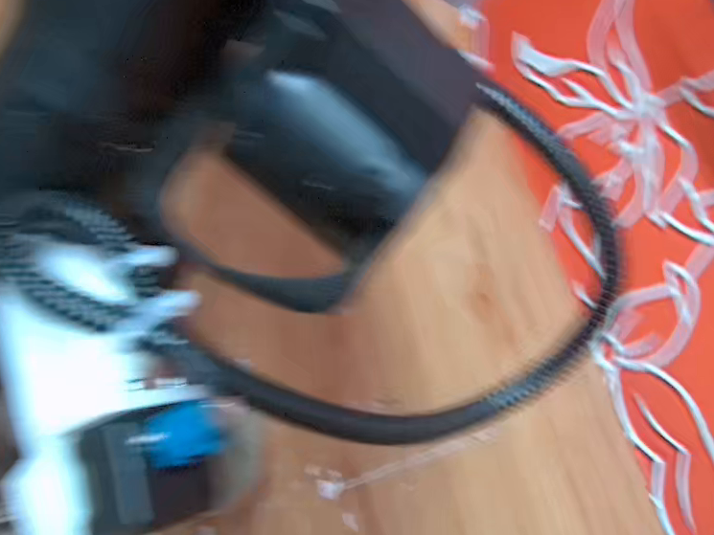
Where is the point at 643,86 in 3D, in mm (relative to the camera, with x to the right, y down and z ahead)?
(315, -185, 667)

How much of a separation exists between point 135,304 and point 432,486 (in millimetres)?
285

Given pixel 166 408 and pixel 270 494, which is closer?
pixel 166 408

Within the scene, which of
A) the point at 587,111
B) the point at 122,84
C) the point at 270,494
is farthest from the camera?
the point at 587,111

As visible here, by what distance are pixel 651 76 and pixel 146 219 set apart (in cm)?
61.6

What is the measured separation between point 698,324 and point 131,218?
0.559 m

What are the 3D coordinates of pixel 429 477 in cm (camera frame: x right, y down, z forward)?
(5.1, 13.2, 42.9)

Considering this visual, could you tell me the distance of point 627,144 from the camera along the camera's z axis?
0.674 meters

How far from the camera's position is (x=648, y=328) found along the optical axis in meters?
0.633

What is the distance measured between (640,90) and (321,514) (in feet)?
1.793

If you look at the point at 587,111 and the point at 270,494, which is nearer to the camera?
the point at 270,494

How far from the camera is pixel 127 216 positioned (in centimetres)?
21.6

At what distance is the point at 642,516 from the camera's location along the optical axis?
1.823ft

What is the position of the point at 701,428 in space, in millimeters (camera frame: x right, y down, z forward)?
(332, 145, 579)

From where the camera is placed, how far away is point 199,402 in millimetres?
201

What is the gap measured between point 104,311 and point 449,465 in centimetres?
30.8

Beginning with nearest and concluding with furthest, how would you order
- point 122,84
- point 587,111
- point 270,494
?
point 122,84, point 270,494, point 587,111

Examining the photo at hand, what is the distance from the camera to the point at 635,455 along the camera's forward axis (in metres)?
0.605

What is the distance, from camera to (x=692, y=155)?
61.8 cm

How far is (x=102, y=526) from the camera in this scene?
0.592 ft

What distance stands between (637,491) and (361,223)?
49.7 centimetres

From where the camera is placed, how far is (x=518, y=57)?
809 millimetres
